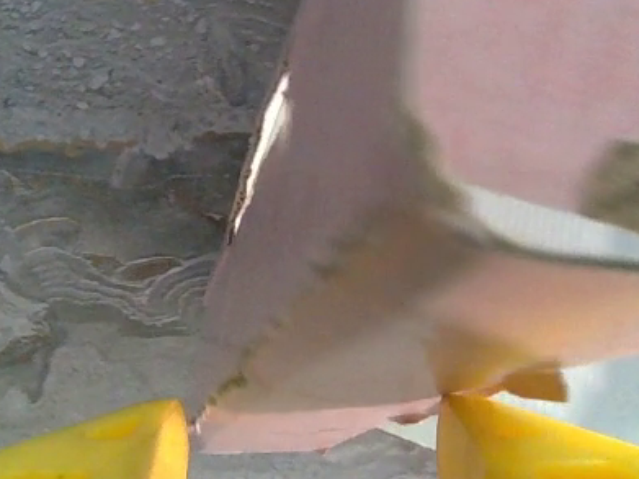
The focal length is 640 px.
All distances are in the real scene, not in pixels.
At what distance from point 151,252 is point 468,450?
0.386ft

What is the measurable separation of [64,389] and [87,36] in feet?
0.322

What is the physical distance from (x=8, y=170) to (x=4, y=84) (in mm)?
24

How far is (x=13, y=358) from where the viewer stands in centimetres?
15.6

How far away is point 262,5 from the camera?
0.209 meters

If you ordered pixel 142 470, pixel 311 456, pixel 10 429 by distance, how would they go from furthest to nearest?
pixel 311 456 > pixel 10 429 > pixel 142 470

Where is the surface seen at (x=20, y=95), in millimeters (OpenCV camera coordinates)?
(-81, -39, 169)

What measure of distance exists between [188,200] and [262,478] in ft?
0.259

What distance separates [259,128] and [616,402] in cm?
15.9

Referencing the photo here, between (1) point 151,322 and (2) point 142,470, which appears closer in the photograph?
(2) point 142,470

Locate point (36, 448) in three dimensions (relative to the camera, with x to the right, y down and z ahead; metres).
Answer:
(-0.033, 0.024, 0.075)

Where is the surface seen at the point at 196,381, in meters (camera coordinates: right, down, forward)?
(-0.033, 0.038, 0.174)

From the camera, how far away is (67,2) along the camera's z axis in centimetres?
18.0

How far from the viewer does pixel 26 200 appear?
6.46 inches

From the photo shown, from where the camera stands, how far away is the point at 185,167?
0.185 meters

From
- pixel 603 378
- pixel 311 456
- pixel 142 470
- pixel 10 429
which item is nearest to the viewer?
pixel 142 470

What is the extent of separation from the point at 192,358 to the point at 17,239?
0.181 ft

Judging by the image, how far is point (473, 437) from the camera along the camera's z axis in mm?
78

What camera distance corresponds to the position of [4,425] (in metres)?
0.152

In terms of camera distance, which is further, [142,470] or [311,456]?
[311,456]

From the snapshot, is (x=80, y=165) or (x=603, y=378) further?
(x=603, y=378)

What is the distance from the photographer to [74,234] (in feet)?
0.550

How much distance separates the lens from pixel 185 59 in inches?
7.58
